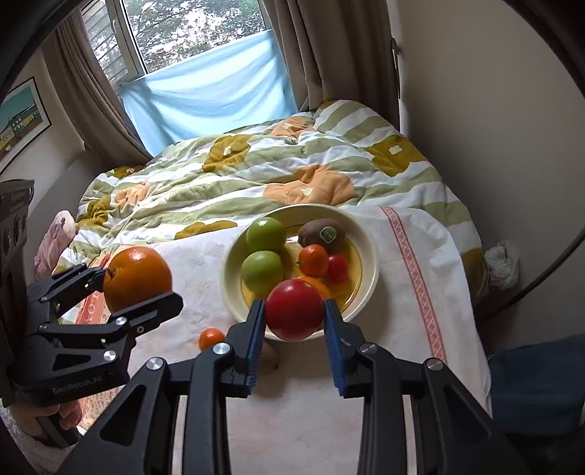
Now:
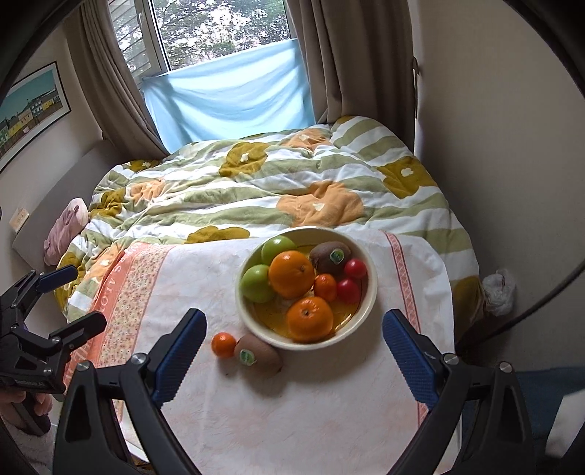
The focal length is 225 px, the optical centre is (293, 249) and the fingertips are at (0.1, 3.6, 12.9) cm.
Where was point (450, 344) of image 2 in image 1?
[469, 317]
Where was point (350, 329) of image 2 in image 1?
[353, 311]
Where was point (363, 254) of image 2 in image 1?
[359, 229]
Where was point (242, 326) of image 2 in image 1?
[232, 319]
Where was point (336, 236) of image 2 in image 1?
[327, 212]
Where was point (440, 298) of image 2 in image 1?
[449, 269]
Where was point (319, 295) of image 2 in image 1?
[313, 276]
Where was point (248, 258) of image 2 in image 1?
[232, 245]
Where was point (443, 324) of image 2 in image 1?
[457, 296]
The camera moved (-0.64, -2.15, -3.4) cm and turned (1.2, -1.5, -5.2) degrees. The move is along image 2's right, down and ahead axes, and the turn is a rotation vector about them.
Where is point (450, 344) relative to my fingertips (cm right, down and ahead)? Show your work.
Same point in image 1: (469, 317)
Lens distortion: significant, but it mostly cancels in the depth
With the camera's turn undone = (469, 317) rotated by (-1.2, 1.5, 5.2) degrees = (473, 340)
Parallax in x = 473 - 450 = 23 px
Pixels from centre = 473 - 293 = 180 px
Depth = (focal length * move right - pixels from centre * move ahead) / parallax = (225 * (-0.64) - 180 * (-3.4)) / 23 = (-144 - (-612)) / 23 = 468 / 23 = 20.3 cm
Right of the camera ~ 19.0 cm
Down from the camera ~ 11.5 cm
From the fingertips = (right, down, depth) - fingertips = (19.0, 11.5, 20.3) - (0.1, 3.6, 12.9) = (18.9, 7.9, 7.4) cm
Between the fingers? no
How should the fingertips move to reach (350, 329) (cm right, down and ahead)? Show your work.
Same point in image 1: (353, 311)
Lens distortion: small
With the camera's turn undone = (353, 311) rotated by (-1.2, 1.5, 5.2) degrees = (354, 322)
Parallax in y = 322 - 329 = -7 px, too small to triangulate
Estimated depth ~ 24.9 cm
Right of the camera ~ 6.8 cm
Down from the camera ~ 9.5 cm
From the fingertips = (right, down, depth) - fingertips = (6.8, 9.5, 24.9) - (0.1, 3.6, 12.9) = (6.7, 5.9, 12.0) cm
Between the fingers? no
